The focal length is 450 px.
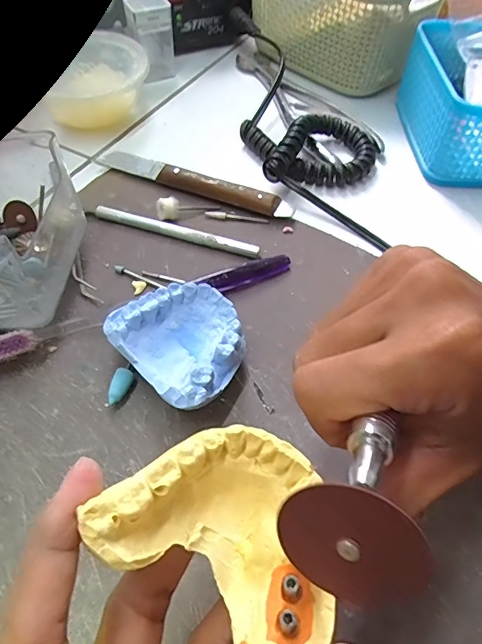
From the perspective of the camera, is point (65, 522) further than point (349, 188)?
No

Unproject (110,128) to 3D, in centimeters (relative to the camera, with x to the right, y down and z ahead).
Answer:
(-10.7, -15.8, 36.1)

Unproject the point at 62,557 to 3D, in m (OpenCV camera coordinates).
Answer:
(-0.047, 0.062, 0.120)

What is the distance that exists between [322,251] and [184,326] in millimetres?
111

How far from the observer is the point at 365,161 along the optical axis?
333mm

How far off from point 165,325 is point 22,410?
0.083 meters

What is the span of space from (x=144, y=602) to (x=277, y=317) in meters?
0.161

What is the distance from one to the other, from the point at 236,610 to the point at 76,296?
7.58 inches

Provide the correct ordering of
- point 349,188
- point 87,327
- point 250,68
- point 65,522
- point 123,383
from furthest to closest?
point 250,68
point 349,188
point 87,327
point 123,383
point 65,522

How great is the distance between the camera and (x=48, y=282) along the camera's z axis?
9.87 inches

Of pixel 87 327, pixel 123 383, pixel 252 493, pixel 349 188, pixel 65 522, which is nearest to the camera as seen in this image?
pixel 65 522

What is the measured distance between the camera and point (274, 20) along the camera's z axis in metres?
0.401

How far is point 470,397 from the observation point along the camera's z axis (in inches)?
5.27

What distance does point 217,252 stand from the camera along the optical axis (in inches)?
11.44

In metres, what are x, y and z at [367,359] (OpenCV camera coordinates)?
(0.039, 0.011, 0.141)

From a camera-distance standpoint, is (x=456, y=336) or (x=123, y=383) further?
(x=123, y=383)

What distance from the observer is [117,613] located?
0.138 metres

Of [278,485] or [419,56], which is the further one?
[419,56]

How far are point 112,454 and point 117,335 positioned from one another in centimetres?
5.7

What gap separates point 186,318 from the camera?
243 millimetres

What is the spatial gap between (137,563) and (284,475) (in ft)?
0.154

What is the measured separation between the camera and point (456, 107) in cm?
29.8

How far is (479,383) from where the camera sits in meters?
0.133
